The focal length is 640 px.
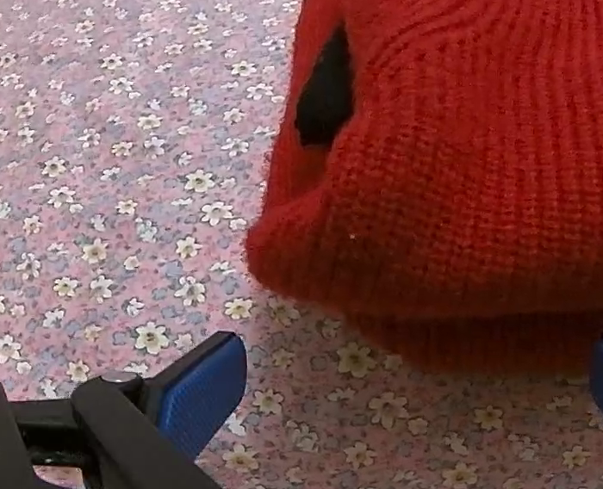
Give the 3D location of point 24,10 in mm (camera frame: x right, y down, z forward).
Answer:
(-176, -137, 354)

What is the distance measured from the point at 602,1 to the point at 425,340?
117 mm

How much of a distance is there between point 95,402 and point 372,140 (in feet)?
0.254

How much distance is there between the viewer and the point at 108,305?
228 mm

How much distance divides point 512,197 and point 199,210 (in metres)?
0.141

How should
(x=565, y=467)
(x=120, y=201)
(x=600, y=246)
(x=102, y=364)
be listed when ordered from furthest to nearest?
(x=120, y=201) > (x=102, y=364) > (x=565, y=467) > (x=600, y=246)

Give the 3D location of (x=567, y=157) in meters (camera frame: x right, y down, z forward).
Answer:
(0.060, -0.020, 0.137)

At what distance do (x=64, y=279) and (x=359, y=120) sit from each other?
0.147 metres

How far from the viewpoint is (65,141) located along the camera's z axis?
27.8cm

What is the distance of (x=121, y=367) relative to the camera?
0.214 metres

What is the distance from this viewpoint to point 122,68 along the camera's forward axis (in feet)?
0.998

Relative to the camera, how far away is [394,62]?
146mm

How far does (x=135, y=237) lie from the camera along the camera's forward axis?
24.3 cm

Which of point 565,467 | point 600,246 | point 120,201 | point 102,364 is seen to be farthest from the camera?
point 120,201

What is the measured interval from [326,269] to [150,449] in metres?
0.069

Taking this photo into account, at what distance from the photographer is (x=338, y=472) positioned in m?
0.184

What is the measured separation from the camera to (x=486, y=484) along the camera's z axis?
0.576ft

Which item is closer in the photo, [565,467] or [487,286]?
[487,286]

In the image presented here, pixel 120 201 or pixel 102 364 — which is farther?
pixel 120 201

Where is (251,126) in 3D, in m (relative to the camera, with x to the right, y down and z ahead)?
(-0.022, -0.049, 0.269)

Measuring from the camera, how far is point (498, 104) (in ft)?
0.477

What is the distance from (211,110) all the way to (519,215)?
7.01 inches

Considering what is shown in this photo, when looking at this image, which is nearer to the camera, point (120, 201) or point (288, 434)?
point (288, 434)
